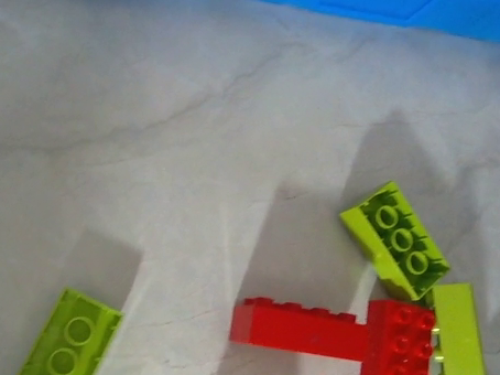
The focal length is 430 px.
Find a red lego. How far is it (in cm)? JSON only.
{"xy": [267, 323], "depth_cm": 20.8}
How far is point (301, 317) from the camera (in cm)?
21.3
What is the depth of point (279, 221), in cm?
25.3
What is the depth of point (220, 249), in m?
0.241
